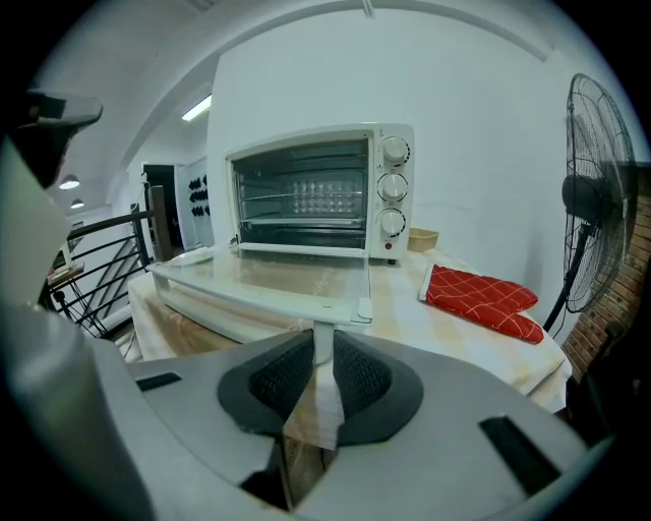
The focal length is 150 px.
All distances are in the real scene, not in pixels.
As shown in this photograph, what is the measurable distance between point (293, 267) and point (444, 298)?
26.8cm

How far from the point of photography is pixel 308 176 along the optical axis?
50.1cm

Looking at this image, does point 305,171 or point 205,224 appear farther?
point 205,224

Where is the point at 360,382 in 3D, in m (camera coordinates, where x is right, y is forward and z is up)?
(0.020, 0.073, -0.072)

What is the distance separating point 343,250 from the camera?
1.018ft

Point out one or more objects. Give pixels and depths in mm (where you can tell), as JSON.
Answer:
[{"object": "door", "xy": [265, 280], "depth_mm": 256}, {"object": "red oven mitt", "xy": [478, 296]}]

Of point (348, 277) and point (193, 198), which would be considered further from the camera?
point (193, 198)

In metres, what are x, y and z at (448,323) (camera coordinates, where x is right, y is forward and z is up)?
(0.144, 0.144, -0.077)

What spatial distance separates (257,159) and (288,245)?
0.234m

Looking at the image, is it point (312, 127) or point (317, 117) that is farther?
point (317, 117)

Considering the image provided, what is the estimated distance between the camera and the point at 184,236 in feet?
12.266

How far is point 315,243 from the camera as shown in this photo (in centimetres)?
36.2

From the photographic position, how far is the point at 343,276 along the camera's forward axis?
10.72 inches

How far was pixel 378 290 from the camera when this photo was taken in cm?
22.5

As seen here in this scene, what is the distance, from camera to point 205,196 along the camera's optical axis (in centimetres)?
317.0

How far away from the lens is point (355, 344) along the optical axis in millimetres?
86

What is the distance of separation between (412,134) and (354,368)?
330 millimetres

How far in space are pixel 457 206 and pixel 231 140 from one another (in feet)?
3.839
